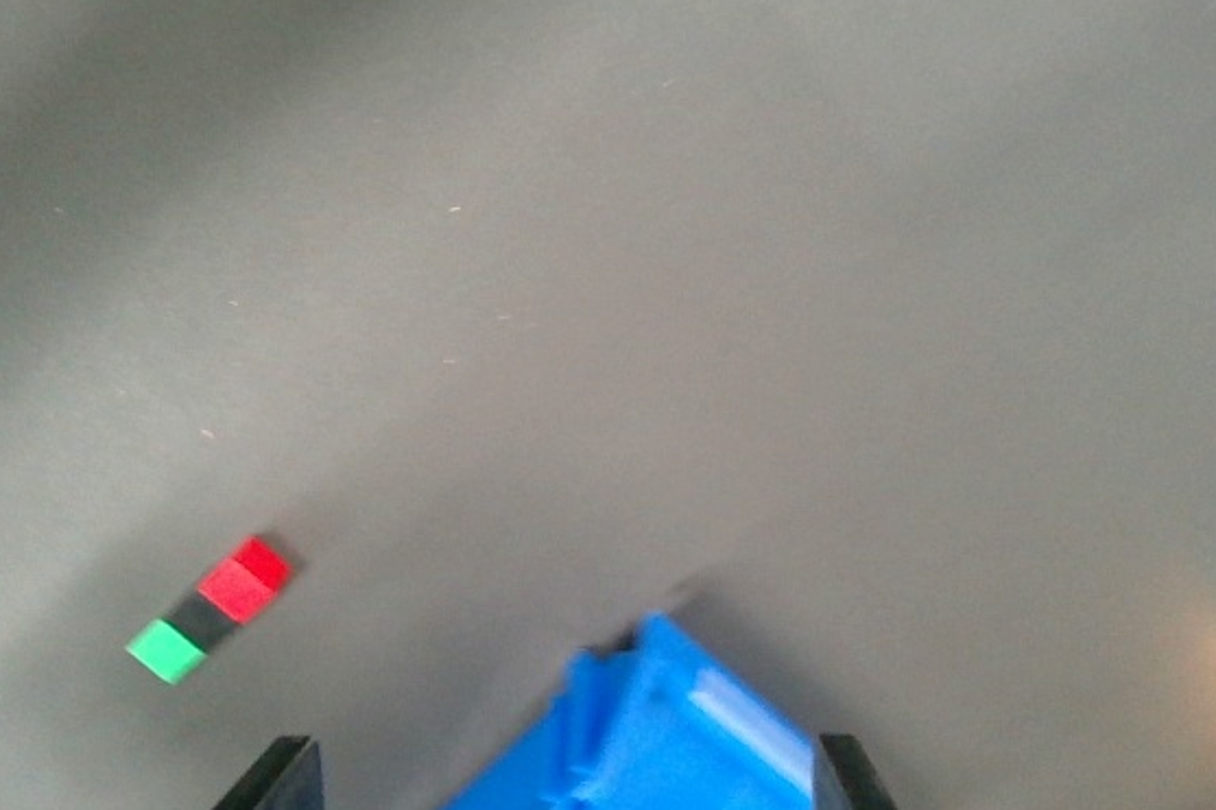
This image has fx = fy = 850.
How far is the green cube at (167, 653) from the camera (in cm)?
53.3
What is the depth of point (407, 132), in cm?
48.5
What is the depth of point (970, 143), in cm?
50.3
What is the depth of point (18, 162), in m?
0.480
